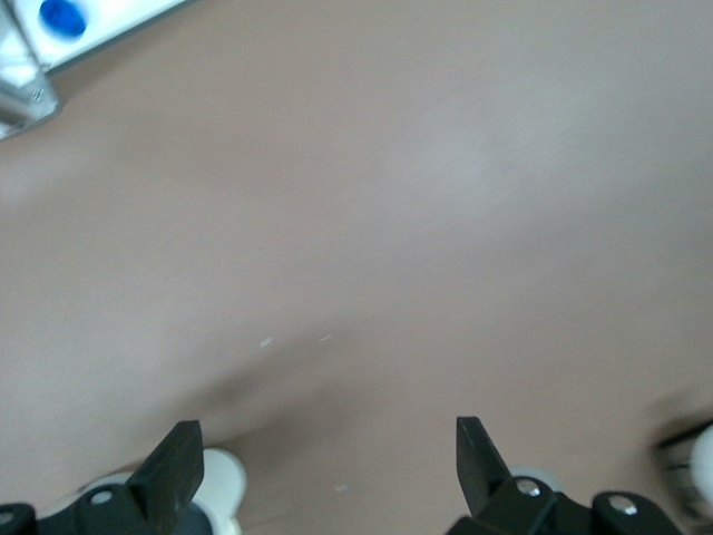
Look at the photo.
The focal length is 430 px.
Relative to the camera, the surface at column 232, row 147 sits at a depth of 46.5 centimeters.
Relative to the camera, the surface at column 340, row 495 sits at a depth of 48.1 centimeters.
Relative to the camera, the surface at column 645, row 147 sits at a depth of 46.1 centimeters.
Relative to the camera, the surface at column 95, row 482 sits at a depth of 48.1 centimeters.
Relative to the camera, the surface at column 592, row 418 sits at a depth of 47.5 centimeters.
